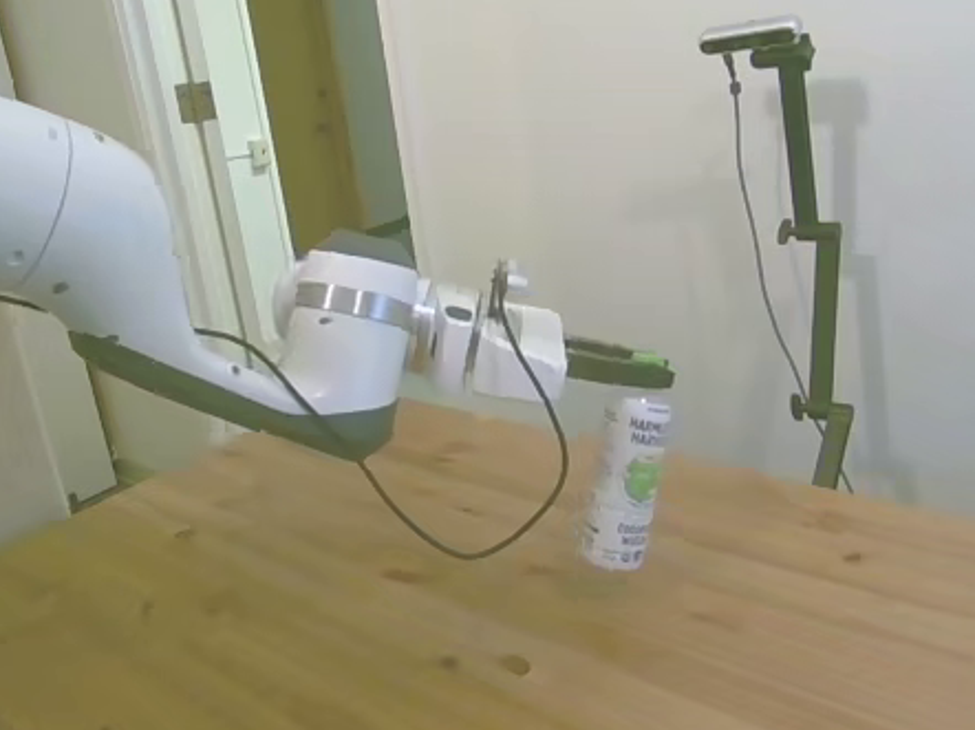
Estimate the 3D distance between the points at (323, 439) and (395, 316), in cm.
10.8
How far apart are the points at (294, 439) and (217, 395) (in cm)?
7.8
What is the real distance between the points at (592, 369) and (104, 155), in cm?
42.8
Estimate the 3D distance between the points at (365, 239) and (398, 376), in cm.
11.0
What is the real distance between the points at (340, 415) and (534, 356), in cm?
15.8
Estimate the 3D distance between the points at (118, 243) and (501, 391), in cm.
31.4
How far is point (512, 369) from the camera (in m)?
0.69
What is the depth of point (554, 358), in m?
0.69
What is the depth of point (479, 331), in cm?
70.5
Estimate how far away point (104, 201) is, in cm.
50.4
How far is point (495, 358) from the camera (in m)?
0.69
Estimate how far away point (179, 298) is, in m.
0.56
